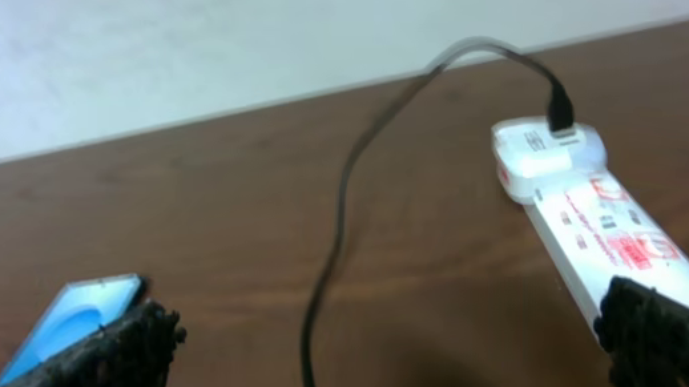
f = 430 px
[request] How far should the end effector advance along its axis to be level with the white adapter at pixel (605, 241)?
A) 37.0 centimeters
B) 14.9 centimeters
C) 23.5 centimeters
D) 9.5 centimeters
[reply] B
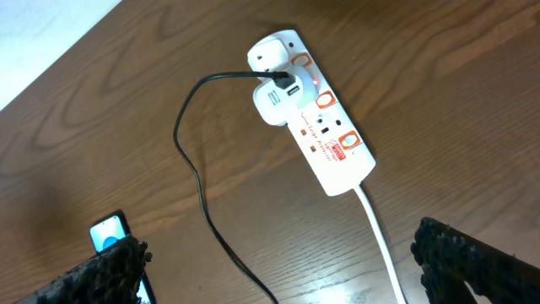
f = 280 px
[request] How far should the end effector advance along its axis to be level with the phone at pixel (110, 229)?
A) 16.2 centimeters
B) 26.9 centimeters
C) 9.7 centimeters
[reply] B
